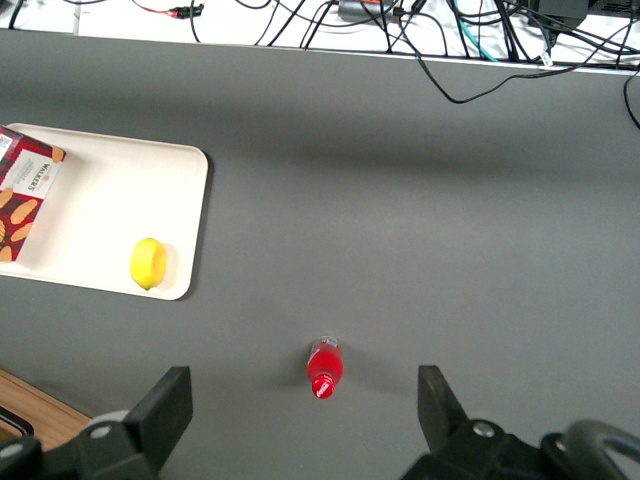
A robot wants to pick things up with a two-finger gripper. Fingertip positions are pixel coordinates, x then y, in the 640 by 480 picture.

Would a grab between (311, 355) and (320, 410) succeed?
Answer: Yes

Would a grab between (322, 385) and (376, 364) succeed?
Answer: No

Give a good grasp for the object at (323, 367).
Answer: [[294, 391], [350, 374]]

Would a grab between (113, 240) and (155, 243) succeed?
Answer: No

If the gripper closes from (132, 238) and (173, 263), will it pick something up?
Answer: Yes

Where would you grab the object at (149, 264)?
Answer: [[126, 253], [174, 274]]

